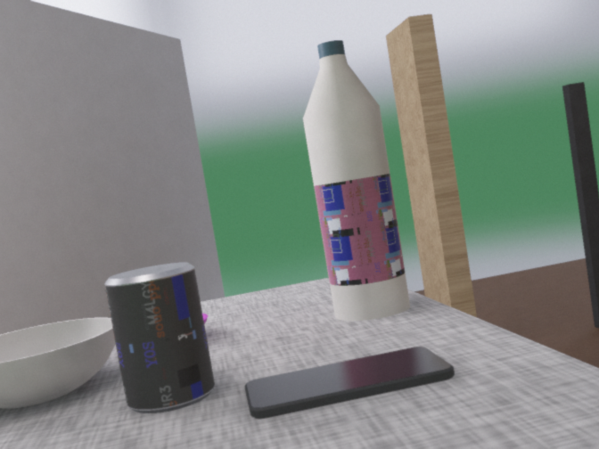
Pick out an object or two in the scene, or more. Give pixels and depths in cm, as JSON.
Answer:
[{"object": "bottle", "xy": [354, 192], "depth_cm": 70.1}, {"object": "can", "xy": [160, 337], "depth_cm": 50.3}, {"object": "phone", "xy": [345, 381], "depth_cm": 48.7}, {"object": "bowl", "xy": [28, 371], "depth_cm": 54.6}]

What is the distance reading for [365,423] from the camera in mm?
422

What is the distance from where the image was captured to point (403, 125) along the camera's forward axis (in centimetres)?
247.5

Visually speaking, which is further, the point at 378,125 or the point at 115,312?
the point at 378,125

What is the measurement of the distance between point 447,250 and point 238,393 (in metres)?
1.864

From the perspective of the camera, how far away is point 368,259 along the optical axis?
27.77 inches

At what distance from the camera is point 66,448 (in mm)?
464

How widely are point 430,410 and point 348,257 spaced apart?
298 millimetres

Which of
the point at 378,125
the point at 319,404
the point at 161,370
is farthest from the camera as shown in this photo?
the point at 378,125

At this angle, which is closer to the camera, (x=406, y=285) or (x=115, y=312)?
(x=115, y=312)

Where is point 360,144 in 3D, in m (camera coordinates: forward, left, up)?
(0.699, -0.066, 0.086)

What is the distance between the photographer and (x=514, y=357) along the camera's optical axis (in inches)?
19.90

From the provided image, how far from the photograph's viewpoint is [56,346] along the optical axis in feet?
2.283

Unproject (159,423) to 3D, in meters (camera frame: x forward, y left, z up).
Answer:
(0.486, 0.106, -0.150)

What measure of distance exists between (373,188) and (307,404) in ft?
0.995

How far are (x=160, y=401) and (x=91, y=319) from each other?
223mm

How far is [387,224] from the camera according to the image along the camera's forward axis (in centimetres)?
71.3

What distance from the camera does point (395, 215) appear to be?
73.1cm
